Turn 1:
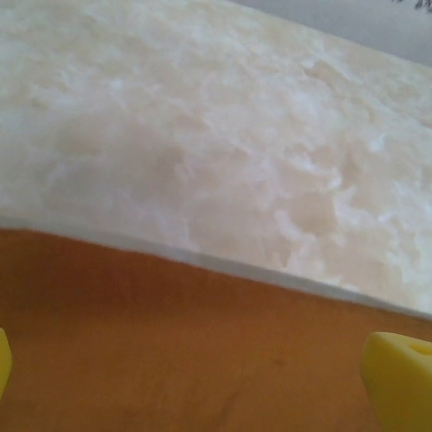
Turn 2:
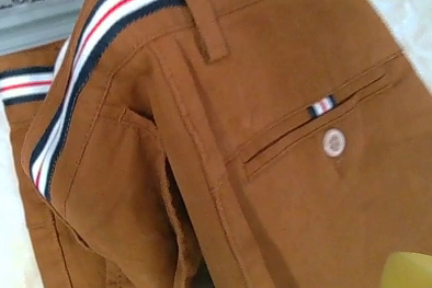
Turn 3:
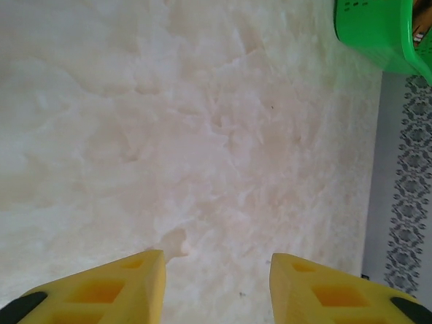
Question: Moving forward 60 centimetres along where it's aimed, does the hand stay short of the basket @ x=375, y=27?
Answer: no

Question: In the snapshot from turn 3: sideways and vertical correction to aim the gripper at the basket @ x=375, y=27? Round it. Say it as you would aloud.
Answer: right by twenty centimetres, up by seven centimetres

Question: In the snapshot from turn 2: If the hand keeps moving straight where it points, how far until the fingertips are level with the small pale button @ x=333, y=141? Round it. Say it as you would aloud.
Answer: thirteen centimetres

